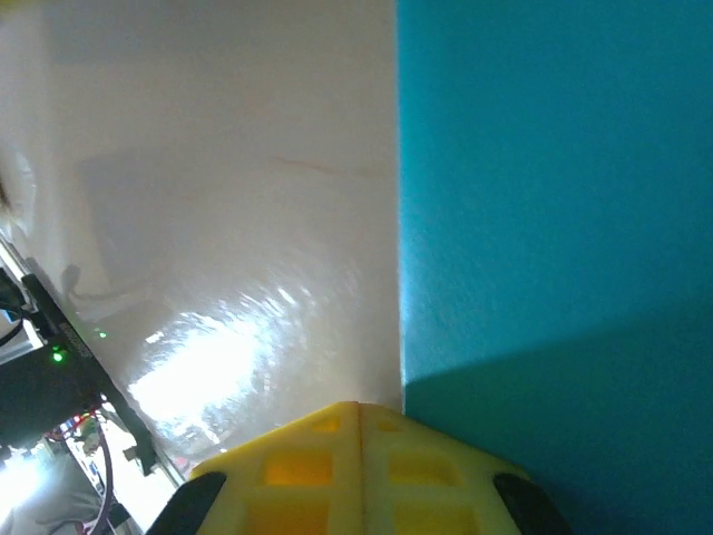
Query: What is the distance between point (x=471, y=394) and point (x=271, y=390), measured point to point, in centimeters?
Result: 7 cm.
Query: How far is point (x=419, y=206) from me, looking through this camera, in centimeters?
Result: 6 cm.
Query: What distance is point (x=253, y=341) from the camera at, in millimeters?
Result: 120 mm.
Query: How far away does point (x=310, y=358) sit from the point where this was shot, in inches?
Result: 4 in.
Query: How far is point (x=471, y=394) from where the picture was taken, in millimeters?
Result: 71 mm.
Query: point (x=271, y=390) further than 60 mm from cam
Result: Yes.
